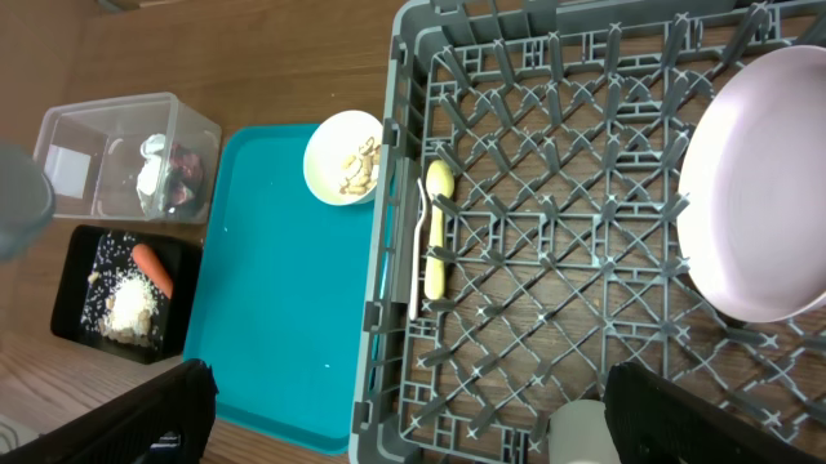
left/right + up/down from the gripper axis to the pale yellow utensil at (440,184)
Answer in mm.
right 32 mm; down 77 mm
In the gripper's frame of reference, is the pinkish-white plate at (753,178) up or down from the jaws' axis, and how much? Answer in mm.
down 21 mm
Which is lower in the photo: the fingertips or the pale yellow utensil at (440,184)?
the fingertips
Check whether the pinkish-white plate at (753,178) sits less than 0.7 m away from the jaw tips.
yep
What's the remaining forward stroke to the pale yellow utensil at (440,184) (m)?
0.373 m
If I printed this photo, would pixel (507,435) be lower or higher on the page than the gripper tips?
lower
